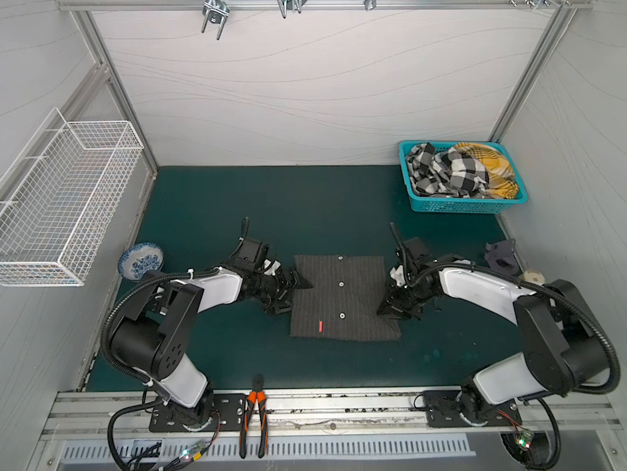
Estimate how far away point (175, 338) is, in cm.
45.8
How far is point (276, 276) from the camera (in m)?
0.85
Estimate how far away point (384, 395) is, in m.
0.78
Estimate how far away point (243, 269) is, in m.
0.78
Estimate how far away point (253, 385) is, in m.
0.79
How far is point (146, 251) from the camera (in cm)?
97.5
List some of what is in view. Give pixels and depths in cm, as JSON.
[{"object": "teal plastic basket", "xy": [419, 204], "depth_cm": 107.0}, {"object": "orange black pliers", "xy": [257, 394], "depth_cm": 76.5}]
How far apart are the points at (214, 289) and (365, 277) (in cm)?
48.6
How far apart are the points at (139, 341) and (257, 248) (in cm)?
34.3
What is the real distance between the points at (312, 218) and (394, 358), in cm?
38.9
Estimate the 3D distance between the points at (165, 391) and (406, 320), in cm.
53.7
